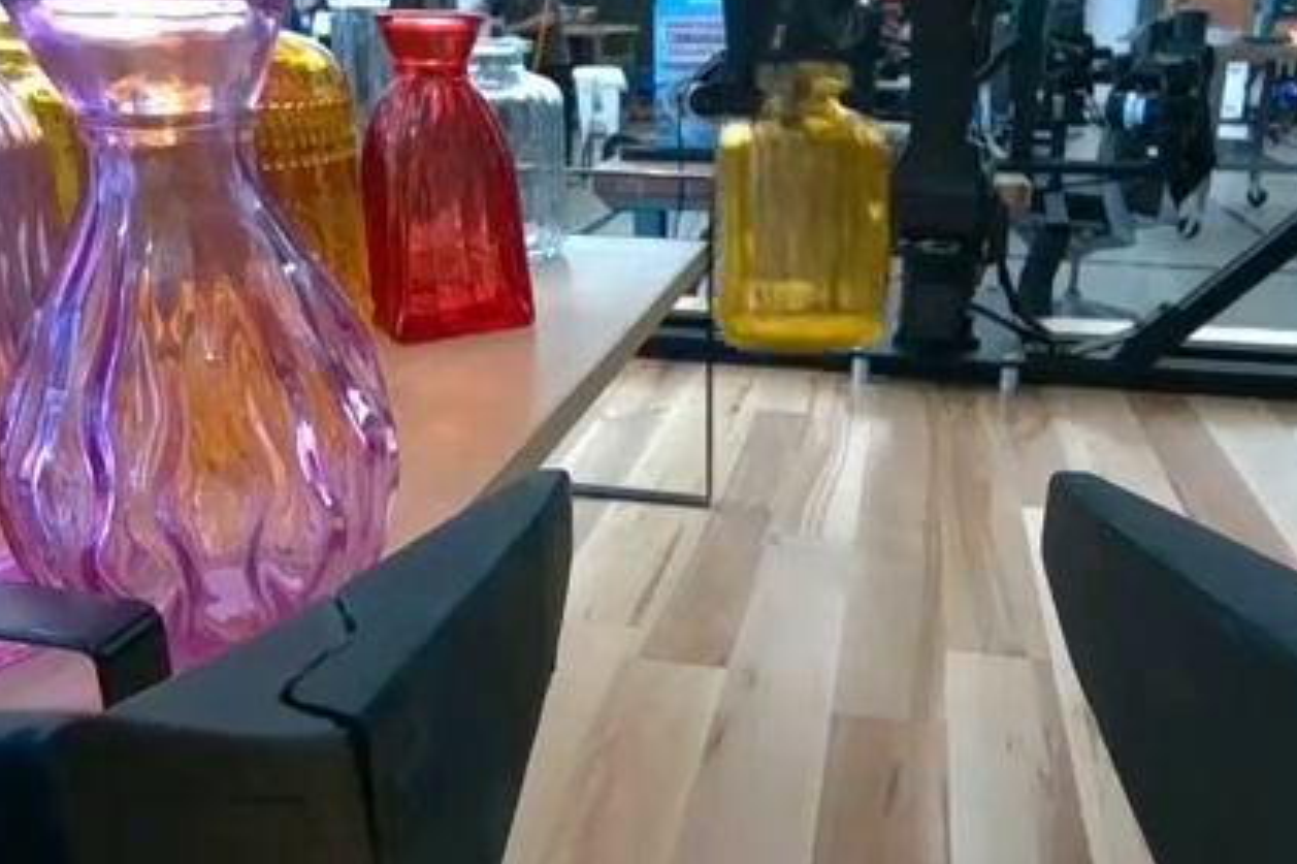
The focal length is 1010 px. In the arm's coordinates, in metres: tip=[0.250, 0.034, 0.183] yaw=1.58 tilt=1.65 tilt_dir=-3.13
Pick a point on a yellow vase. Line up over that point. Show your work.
Yellow vase: at (803, 159)
Spot straight below the gripper: below the image
Gap right in the image ~ 0.013 m
Gap up in the image ~ 0.241 m
Image right, in the arm's axes = (cos(yaw), sin(yaw)) = (cos(1.58), sin(1.58)) = (-0.009, 1.000)
Image up, in the arm's axes = (-sin(yaw), cos(yaw)) = (-1.000, -0.009)
Move = gap right * image right + gap up * image up = 0.013 * (-0.009, 1.000) + 0.241 * (-1.000, -0.009) = (-0.241, 0.011) m
Target = tip + move = (0.250, 0.034) + (-0.241, 0.011) = (0.009, 0.045) m
Distance to move = sqrt((-0.241)**2 + 0.011**2) = 0.241 m
Lined up already (within 0.02 m)? 0.241 >= 0.02, so no
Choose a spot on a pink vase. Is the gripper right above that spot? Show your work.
Pink vase: at (199, 422)
Spot straight below the gripper: below the image
Gap right in the image ~ -0.092 m
Gap up in the image ~ 0.043 m
Image right, in the arm's axes = (cos(yaw), sin(yaw)) = (cos(1.58), sin(1.58)) = (-0.009, 1.000)
Image up, in the arm's axes = (-sin(yaw), cos(yaw)) = (-1.000, -0.009)
Move = gap right * image right + gap up * image up = -0.092 * (-0.009, 1.000) + 0.043 * (-1.000, -0.009) = (-0.042, -0.092) m
Target = tip + move = (0.250, 0.034) + (-0.042, -0.092) = (0.208, -0.058) m
Distance to move = sqrt((-0.042)**2 + (-0.092)**2) = 0.101 m
Lined up (within 0.02 m)? 0.101 >= 0.02, so no
